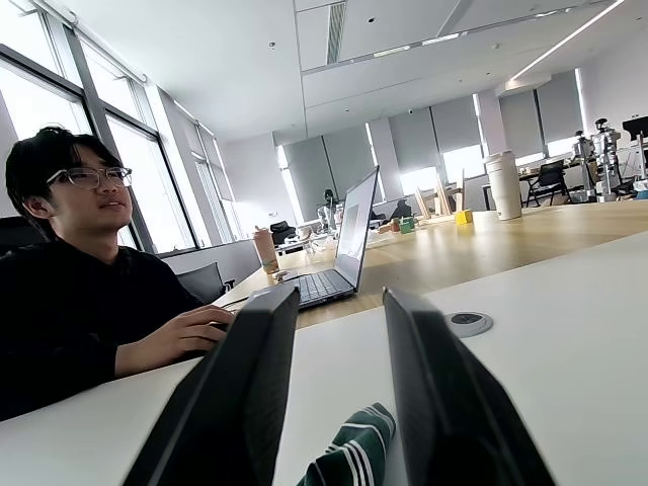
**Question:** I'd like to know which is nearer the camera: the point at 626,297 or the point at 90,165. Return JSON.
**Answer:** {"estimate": "point at 626,297"}

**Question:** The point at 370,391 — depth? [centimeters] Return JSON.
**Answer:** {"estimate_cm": 22.9}

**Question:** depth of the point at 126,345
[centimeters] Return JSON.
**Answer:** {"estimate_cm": 45.5}

